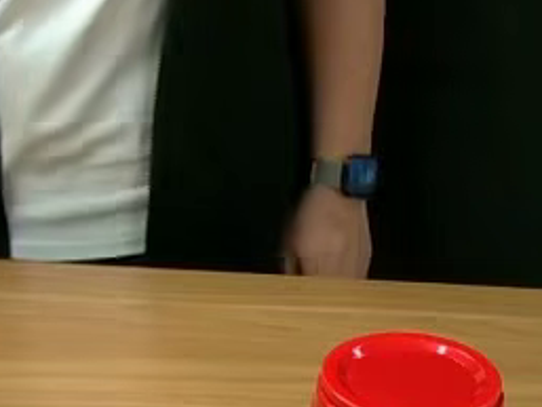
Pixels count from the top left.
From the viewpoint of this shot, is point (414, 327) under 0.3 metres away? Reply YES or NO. NO
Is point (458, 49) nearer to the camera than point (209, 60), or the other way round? point (209, 60)
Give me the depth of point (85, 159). around 0.685 metres
